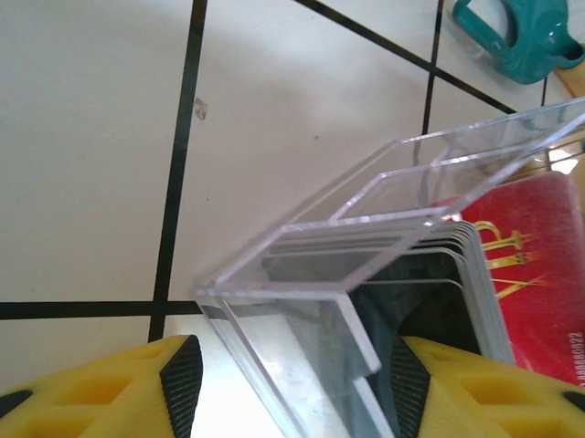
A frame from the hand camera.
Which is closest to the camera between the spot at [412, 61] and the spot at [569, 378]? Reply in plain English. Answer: Between the spot at [412, 61] and the spot at [569, 378], the one more in the foreground is the spot at [569, 378].
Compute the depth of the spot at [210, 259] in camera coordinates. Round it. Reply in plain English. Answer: The estimated depth of the spot at [210, 259] from the camera is 11 centimeters.
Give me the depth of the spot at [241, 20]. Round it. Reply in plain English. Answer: From the viewpoint of this photo, the spot at [241, 20] is 11 centimeters away.
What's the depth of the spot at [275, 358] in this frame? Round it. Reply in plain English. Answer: The z-distance from the camera to the spot at [275, 358] is 12 centimeters.
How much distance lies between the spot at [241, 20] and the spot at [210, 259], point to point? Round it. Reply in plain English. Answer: The vector from the spot at [241, 20] to the spot at [210, 259] has a length of 7 centimeters.
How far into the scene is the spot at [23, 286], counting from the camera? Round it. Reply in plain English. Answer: From the viewpoint of this photo, the spot at [23, 286] is 8 centimeters away.
